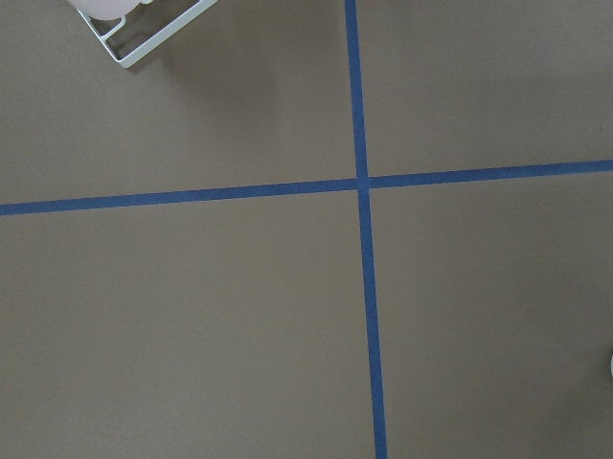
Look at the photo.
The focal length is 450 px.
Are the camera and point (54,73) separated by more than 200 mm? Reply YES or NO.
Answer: YES
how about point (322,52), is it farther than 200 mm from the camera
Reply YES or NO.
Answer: YES
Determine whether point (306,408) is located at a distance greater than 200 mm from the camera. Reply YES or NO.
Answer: YES
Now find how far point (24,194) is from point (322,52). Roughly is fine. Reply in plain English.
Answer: The distance from point (322,52) to point (24,194) is 298 mm.
